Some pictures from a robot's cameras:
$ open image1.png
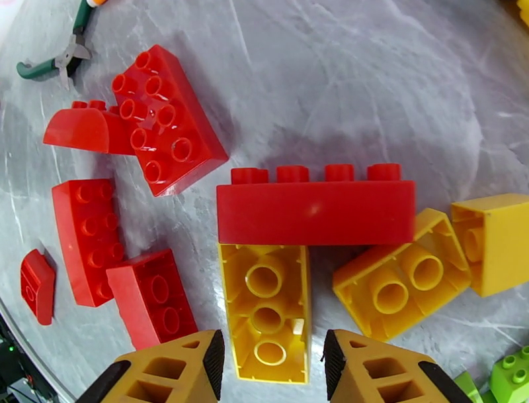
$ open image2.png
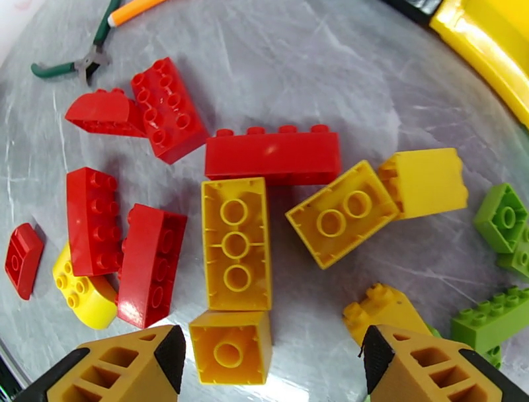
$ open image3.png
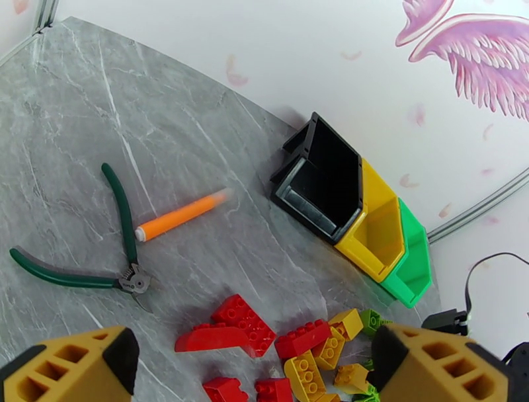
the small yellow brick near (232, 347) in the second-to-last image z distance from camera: 4.4 in.
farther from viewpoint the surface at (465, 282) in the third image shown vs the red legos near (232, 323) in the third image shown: The surface at (465, 282) in the third image shown.
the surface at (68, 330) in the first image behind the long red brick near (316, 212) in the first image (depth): 3.2 in.
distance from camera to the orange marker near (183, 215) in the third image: 11.1 in.
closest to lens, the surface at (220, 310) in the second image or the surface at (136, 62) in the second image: The surface at (220, 310) in the second image.
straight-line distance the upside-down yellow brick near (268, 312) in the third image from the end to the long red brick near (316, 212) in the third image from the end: 1.9 in.
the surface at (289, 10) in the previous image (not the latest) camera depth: 6.8 in.
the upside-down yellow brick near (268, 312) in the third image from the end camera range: 4.1 in.
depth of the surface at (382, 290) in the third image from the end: 3.7 in.
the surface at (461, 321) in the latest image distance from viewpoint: 6.8 in.
